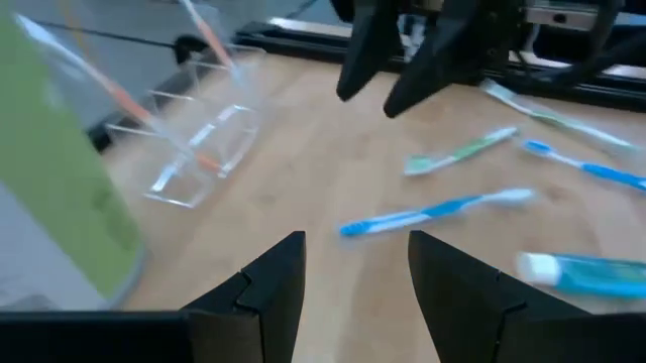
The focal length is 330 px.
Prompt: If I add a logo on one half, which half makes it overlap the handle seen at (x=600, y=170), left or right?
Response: Right

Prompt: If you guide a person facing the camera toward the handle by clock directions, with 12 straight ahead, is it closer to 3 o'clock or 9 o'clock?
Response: 9 o'clock

